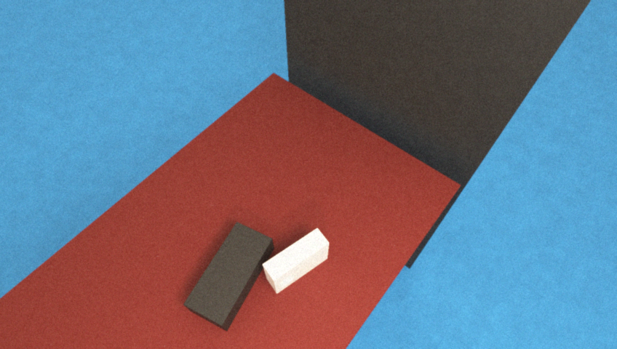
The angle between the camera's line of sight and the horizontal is 58°.
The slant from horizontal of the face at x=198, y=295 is 0°.
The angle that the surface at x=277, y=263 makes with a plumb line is 90°.
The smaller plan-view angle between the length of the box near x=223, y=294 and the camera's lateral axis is 64°.
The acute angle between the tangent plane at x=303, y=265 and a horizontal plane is 90°.
